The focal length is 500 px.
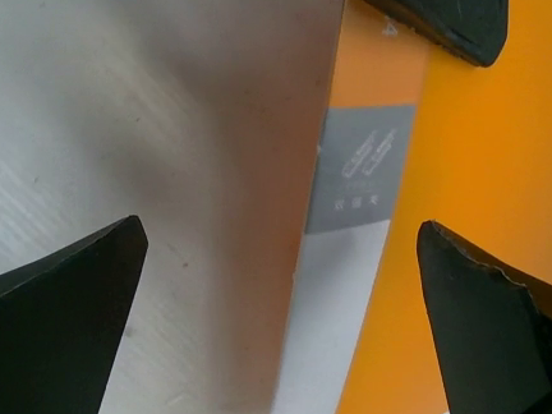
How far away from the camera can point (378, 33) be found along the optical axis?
5.49 inches

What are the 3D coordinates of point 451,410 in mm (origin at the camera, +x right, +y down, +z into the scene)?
(42, 48, 119)

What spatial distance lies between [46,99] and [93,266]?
16.7 cm

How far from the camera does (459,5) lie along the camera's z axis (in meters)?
0.13

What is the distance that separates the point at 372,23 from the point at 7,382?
4.66 inches

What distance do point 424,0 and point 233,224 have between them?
0.20 meters

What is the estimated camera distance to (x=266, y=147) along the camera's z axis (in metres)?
0.29

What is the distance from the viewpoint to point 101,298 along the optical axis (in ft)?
0.40

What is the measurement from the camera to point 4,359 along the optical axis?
84 millimetres

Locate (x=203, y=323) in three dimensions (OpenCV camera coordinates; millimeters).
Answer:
(-42, 68, 300)

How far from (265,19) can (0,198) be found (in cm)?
16.6

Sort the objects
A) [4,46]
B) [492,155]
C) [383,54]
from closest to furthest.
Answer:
[383,54], [492,155], [4,46]

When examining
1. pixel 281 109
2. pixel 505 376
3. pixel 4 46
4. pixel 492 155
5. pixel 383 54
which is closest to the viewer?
pixel 505 376

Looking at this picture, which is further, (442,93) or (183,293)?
(183,293)

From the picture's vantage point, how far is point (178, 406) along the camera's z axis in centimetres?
30.6

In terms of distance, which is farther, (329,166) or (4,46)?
(4,46)

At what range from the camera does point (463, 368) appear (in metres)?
0.11

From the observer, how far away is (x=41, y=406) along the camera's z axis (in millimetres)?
97

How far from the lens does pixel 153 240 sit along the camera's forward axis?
28.2 centimetres

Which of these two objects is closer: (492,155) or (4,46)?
(492,155)

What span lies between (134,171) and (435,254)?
0.609 feet

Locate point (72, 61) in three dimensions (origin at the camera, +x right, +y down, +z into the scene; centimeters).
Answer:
(-10.2, -7.3, 25.2)

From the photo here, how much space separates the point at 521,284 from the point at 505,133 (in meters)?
0.12
